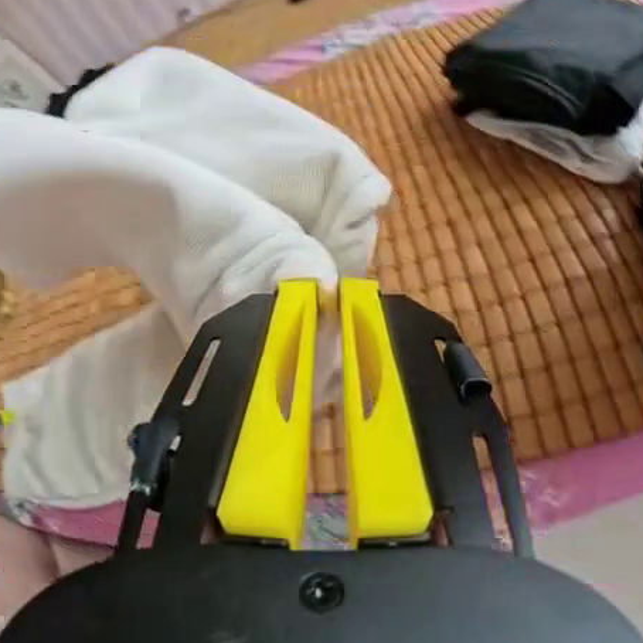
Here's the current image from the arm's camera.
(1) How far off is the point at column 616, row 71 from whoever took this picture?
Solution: It's about 308 millimetres away.
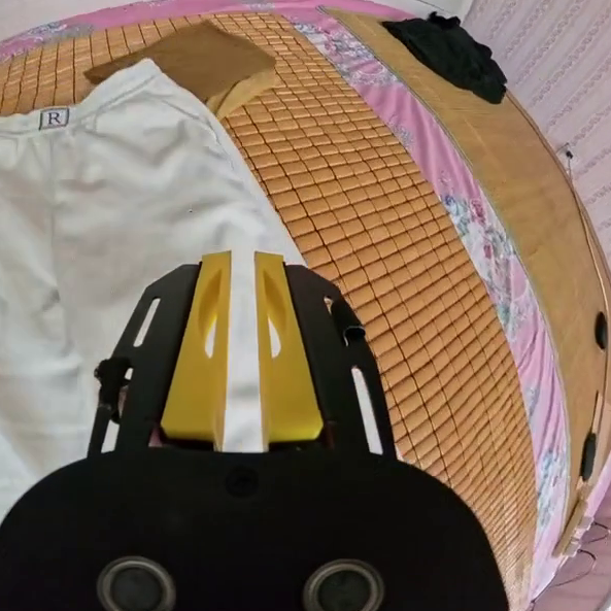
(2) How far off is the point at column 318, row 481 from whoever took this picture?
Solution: It's about 52 millimetres away.
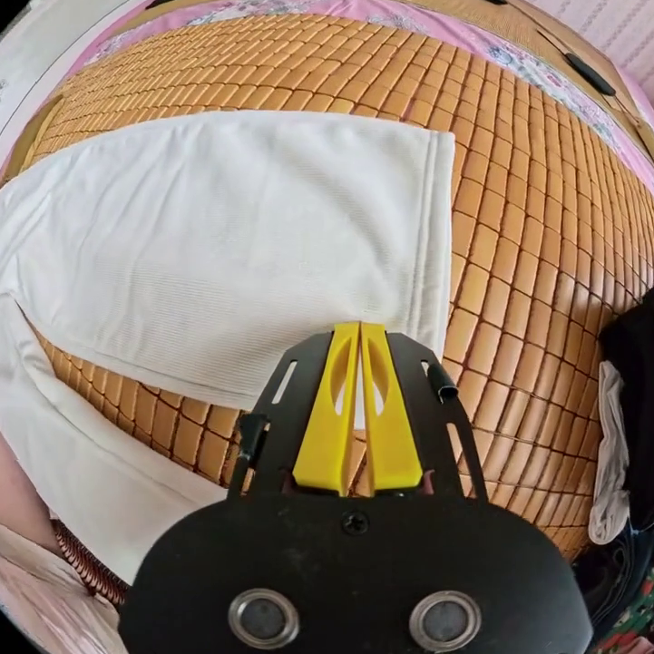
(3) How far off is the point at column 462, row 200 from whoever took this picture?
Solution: It's about 176 millimetres away.
